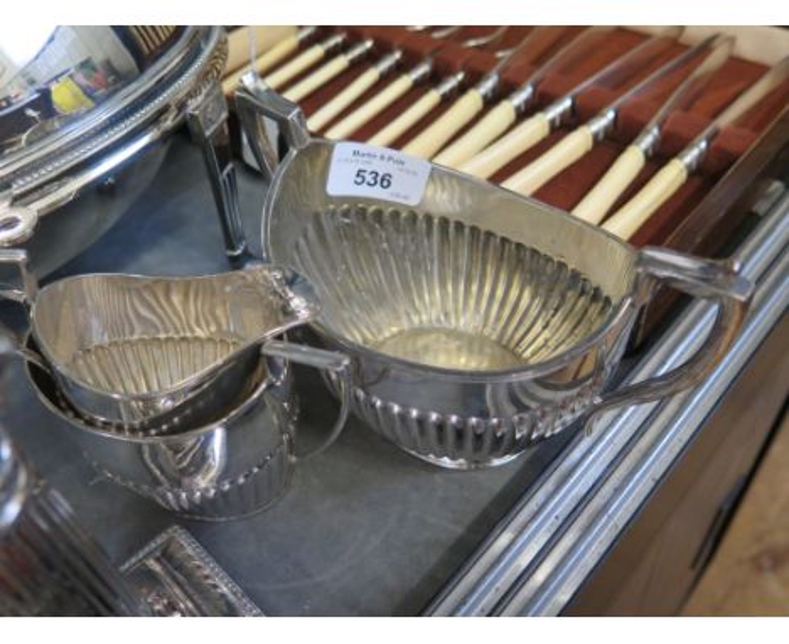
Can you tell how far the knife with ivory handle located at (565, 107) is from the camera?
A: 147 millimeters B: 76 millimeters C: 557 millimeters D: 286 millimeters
C
